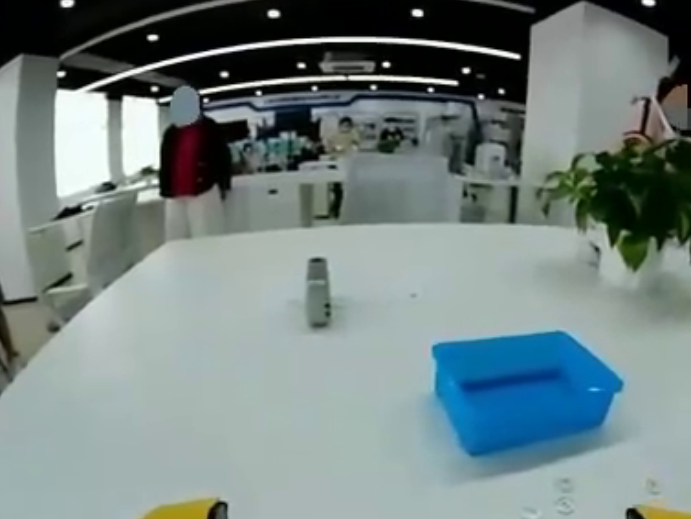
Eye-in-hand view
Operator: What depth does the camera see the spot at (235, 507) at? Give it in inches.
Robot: approx. 10.2 in
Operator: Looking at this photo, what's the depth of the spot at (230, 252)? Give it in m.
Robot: approx. 0.957 m
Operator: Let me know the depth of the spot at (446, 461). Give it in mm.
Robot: approx. 292 mm
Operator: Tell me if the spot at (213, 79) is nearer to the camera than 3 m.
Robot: no
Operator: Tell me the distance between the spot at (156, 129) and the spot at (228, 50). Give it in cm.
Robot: approx. 215.1 cm
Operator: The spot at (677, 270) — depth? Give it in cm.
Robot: approx. 76.3 cm
